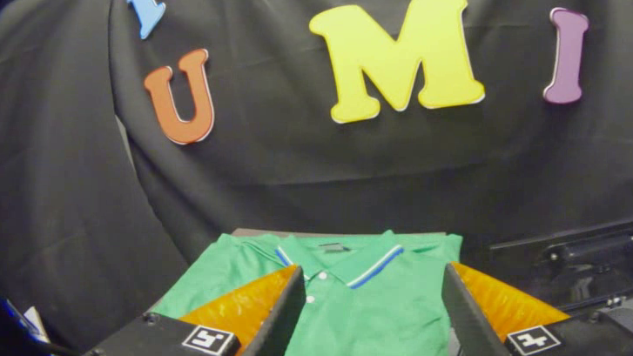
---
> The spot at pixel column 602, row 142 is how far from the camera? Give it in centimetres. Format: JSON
{"estimate_cm": 46.5}
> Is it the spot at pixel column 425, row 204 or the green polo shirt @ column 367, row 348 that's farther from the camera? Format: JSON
{"estimate": "spot at pixel column 425, row 204"}
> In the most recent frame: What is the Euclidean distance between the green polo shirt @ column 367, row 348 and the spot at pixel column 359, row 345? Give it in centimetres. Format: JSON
{"estimate_cm": 0.8}
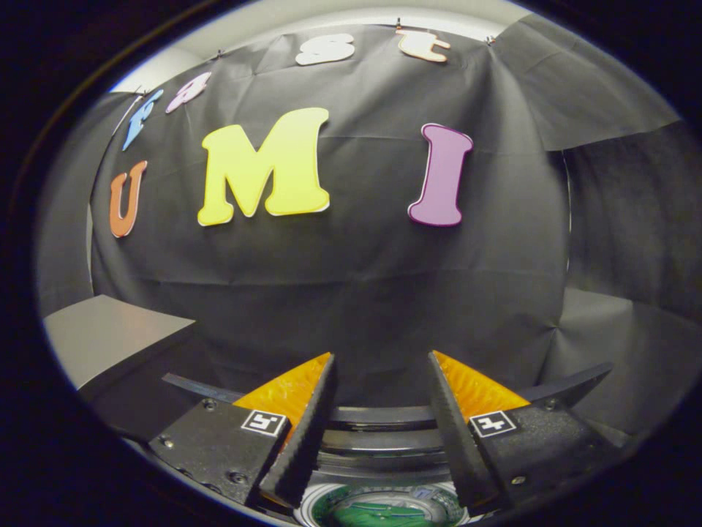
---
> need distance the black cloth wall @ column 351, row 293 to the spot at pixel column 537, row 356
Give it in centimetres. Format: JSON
{"estimate_cm": 53.3}
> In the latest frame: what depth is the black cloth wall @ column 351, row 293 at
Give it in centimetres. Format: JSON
{"estimate_cm": 54.3}
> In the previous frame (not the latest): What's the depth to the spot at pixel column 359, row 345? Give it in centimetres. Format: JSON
{"estimate_cm": 19.8}
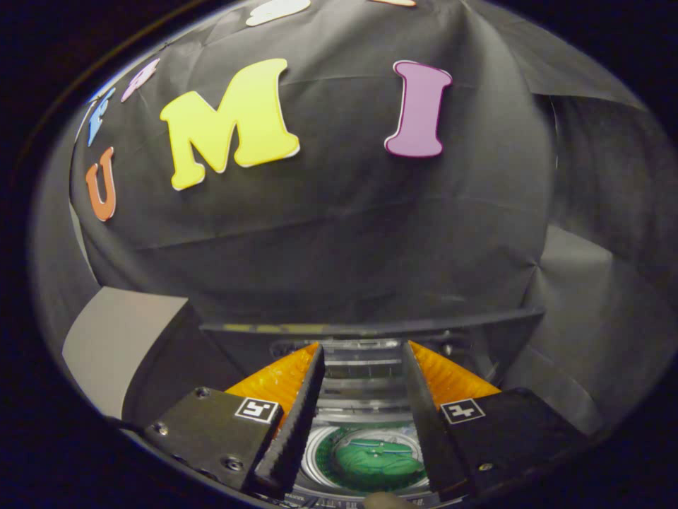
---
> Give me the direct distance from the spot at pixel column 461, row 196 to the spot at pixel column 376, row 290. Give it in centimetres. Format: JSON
{"estimate_cm": 37.9}
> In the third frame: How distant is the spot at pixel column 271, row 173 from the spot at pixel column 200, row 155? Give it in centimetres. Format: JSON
{"estimate_cm": 19.4}
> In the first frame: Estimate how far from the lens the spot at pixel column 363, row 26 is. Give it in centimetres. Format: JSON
{"estimate_cm": 54.3}
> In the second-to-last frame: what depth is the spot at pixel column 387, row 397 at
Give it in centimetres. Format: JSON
{"estimate_cm": 61.0}
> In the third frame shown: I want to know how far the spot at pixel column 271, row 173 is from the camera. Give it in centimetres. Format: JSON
{"estimate_cm": 44.7}
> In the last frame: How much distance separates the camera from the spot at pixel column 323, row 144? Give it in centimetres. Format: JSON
{"estimate_cm": 41.4}
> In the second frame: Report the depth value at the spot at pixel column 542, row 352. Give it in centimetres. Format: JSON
{"estimate_cm": 41.5}
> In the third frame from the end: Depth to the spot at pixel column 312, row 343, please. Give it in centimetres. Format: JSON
{"estimate_cm": 21.2}
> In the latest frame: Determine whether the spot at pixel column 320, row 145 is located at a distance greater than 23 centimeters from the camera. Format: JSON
{"estimate": true}
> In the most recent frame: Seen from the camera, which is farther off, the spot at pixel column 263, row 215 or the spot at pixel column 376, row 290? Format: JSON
{"estimate": "spot at pixel column 376, row 290"}
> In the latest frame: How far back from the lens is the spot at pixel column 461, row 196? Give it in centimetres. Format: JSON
{"estimate_cm": 46.0}
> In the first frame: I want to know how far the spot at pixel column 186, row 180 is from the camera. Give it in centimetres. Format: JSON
{"estimate_cm": 94.1}
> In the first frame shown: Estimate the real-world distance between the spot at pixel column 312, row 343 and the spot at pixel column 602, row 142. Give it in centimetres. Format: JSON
{"estimate_cm": 88.0}
